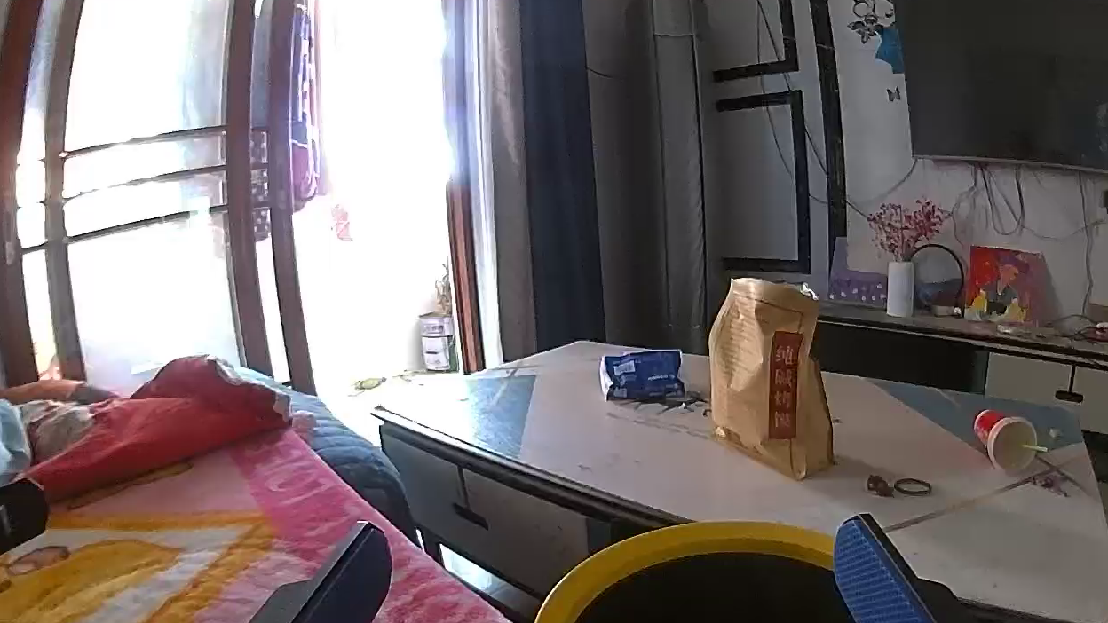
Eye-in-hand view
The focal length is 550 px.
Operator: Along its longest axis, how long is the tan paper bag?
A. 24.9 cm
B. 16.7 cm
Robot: A. 24.9 cm
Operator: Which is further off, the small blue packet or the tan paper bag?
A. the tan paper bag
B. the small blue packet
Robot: B. the small blue packet
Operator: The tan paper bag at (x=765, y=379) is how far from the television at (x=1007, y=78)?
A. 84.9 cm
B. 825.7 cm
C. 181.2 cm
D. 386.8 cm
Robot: C. 181.2 cm
